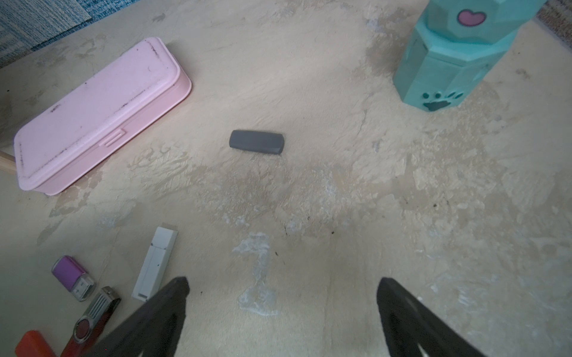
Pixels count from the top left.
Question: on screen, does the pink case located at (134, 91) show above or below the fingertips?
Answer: above

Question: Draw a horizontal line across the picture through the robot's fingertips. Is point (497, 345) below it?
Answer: yes

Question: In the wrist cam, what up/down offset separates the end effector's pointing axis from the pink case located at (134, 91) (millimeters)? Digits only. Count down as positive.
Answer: -68

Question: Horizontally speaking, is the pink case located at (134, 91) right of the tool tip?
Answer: no

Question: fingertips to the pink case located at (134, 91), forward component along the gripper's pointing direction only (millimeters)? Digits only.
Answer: 171

